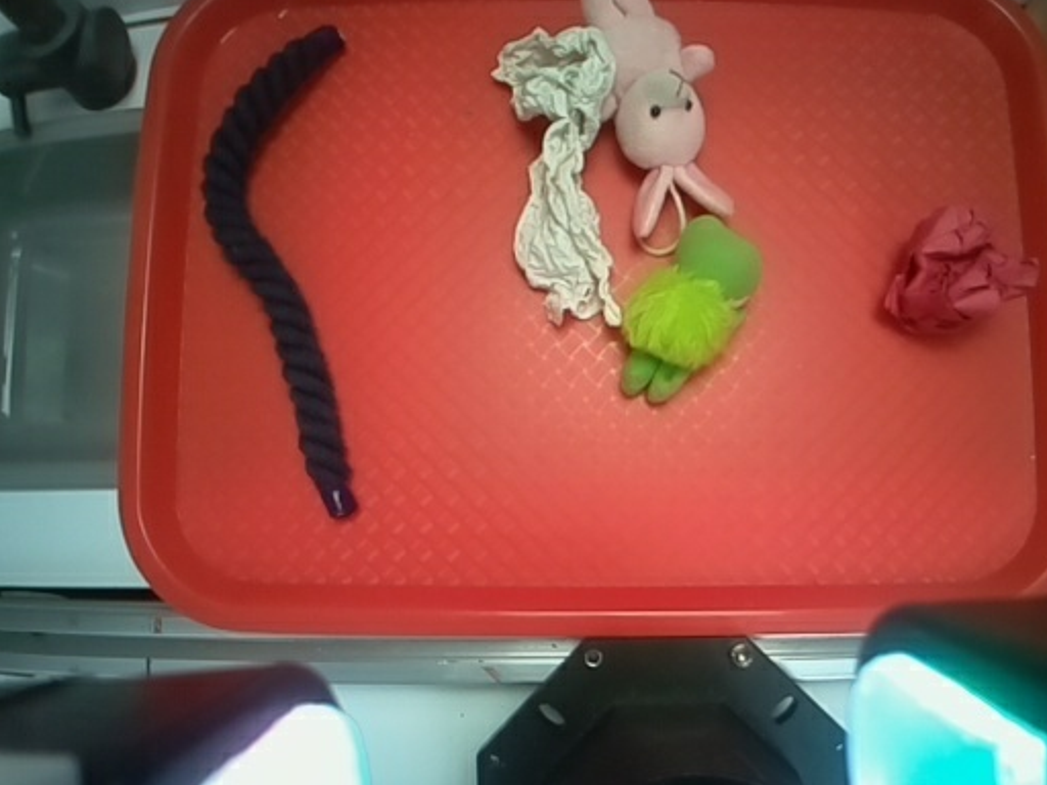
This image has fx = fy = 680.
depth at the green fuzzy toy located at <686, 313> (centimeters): 26.1
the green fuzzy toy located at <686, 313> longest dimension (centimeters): 7.8
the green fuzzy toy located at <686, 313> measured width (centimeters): 4.2
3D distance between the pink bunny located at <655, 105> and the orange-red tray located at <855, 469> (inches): 6.9
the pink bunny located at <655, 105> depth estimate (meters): 0.269
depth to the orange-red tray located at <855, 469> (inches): 11.6
